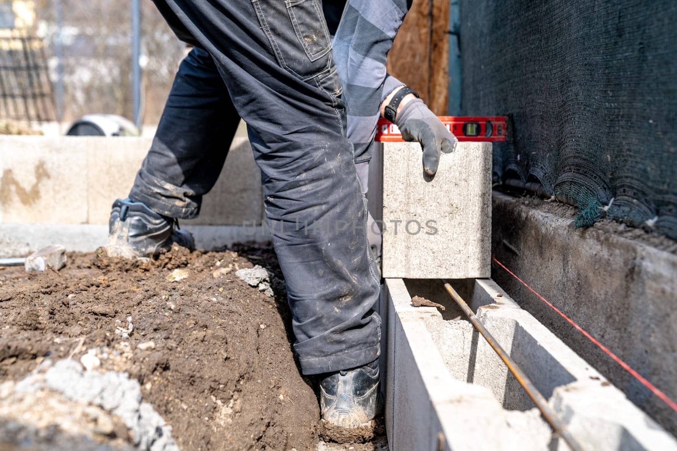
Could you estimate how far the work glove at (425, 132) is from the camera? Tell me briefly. Maybe 1.40 meters.
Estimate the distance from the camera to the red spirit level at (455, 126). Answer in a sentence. The camera is 1.57 meters from the red spirit level at (455, 126).
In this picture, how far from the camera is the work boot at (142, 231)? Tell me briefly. Approximately 1.57 meters.
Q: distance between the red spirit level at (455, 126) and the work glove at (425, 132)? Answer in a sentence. I'd say 0.19 meters.
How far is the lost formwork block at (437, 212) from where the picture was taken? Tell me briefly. Close to 1.41 meters.
